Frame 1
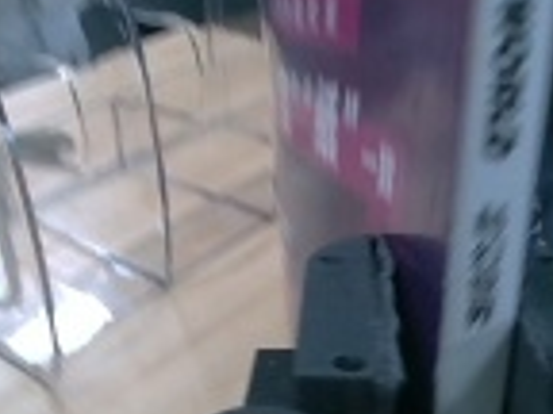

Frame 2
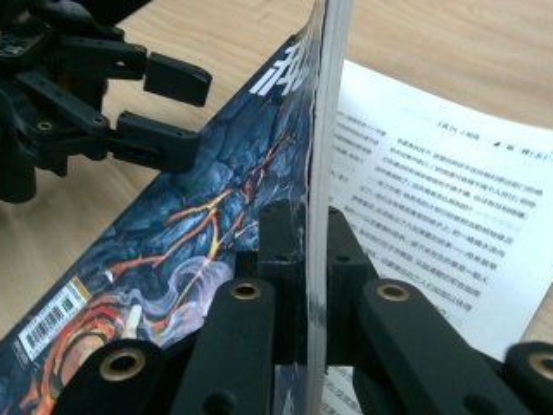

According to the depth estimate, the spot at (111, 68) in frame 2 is 0.214 m from the camera.
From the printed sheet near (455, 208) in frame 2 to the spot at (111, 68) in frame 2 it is 0.199 m.
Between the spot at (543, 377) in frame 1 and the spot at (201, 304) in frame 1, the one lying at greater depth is the spot at (201, 304) in frame 1.
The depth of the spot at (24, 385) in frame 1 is 0.350 m.
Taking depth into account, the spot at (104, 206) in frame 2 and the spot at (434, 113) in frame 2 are 0.206 m apart.
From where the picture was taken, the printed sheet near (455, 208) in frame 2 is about 0.174 m away.
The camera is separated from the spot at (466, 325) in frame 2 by 0.145 m.
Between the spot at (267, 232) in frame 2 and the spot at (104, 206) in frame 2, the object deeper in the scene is the spot at (104, 206) in frame 2.
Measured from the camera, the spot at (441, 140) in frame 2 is 0.197 m away.
